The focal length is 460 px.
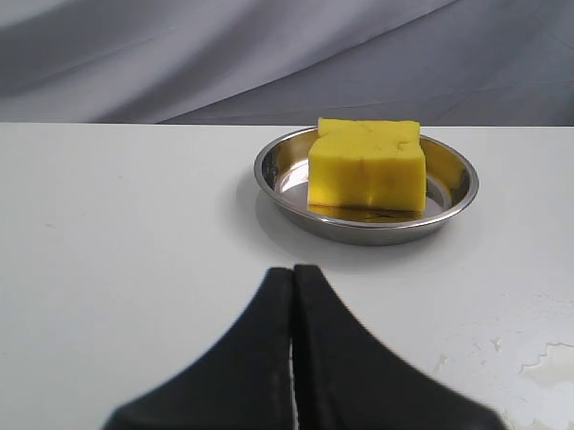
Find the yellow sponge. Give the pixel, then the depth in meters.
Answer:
(368, 165), 0.454 meters

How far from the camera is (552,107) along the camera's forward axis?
107.7 centimetres

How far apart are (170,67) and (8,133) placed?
47.2 centimetres

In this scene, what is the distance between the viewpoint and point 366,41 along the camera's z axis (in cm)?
101.5

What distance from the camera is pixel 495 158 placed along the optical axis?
576 mm

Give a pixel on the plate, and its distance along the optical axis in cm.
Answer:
(375,234), 40.9 cm

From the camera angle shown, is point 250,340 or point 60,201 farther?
point 60,201

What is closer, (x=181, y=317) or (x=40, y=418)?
(x=40, y=418)

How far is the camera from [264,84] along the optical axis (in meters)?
1.072

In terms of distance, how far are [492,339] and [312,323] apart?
0.301 m

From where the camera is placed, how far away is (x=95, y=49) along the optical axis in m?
1.021

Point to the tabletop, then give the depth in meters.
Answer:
[120,234], 0.451 meters

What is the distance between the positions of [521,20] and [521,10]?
2.0cm

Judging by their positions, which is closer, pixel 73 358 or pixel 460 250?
pixel 73 358

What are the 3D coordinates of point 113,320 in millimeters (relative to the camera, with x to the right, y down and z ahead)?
(-132, 80, 361)

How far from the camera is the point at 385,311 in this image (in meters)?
0.366

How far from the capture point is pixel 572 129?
64.1cm

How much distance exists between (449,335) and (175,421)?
1.072ft

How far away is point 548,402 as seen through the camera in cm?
30.1

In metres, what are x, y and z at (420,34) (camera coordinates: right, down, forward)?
(0.291, -0.394, 1.004)
